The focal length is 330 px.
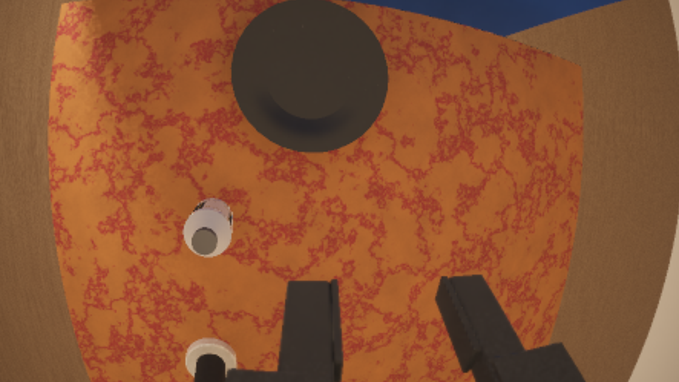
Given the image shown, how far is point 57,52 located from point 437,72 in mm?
650

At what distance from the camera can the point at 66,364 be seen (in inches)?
36.78

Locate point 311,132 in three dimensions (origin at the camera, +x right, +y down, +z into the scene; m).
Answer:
(-0.041, -0.087, 0.490)

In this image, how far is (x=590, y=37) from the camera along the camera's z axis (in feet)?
5.023

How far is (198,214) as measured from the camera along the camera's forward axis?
38.0cm

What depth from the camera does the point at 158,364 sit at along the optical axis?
0.475 metres

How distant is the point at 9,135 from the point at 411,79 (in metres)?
1.349

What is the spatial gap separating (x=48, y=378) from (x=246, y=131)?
1.542m

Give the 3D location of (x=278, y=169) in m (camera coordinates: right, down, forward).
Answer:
(-0.092, -0.032, 0.494)

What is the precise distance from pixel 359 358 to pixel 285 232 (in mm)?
295

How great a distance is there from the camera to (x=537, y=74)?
628 millimetres

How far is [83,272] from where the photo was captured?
420 mm

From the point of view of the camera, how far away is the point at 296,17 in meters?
0.457

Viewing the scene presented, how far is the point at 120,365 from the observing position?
454mm
